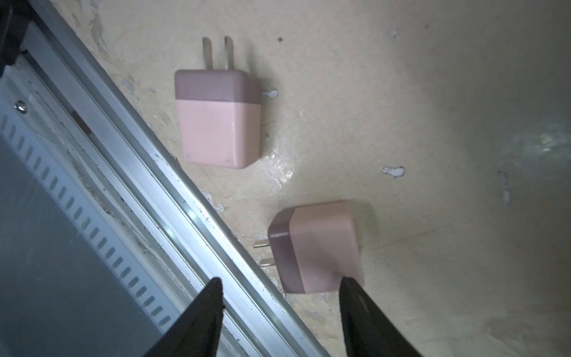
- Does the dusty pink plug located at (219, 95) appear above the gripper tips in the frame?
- Yes.
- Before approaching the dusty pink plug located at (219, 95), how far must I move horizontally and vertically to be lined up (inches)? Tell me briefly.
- 1 in left and 3 in up, roughly.
